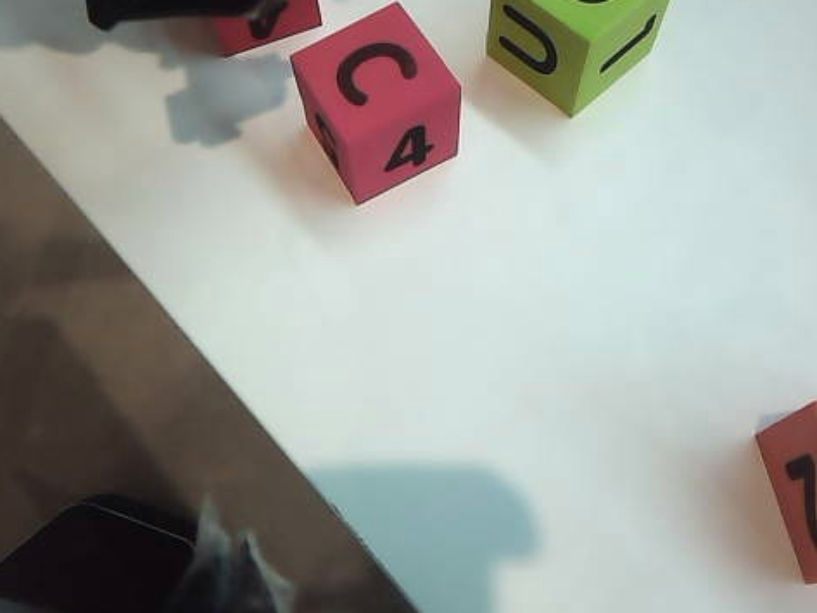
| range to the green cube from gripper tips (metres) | 0.277 |
